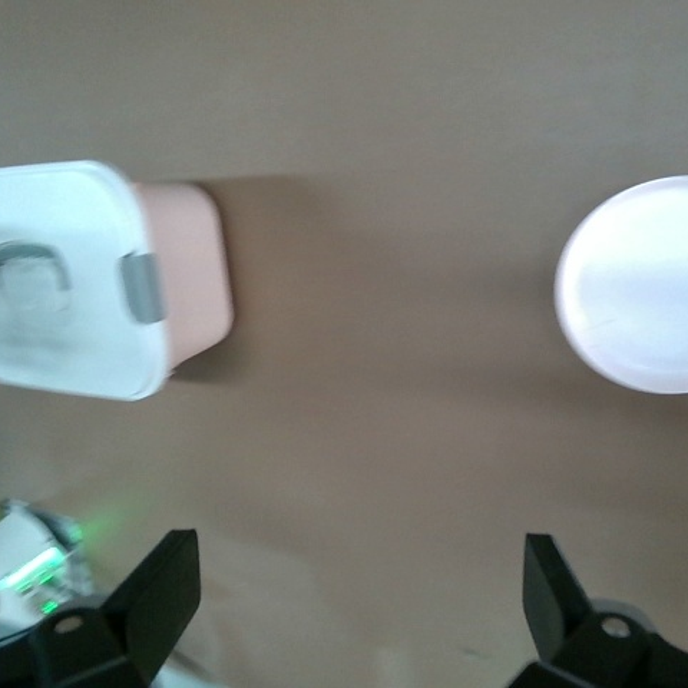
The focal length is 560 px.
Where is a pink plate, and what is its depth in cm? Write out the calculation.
Position in the image: (680, 283)
Edge pixels: (680, 177), (680, 393)
Size in the image = 393 - 177 = 216 px
Actual size: about 18.5 cm
Depth = focal length * actual size / size in the image = 560 * 18.5 / 216 = 48.0 cm
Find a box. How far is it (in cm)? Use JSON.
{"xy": [49, 280], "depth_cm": 57.0}
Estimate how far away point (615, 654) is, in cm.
9.7
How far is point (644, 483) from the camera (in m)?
0.538
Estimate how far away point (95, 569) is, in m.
0.974
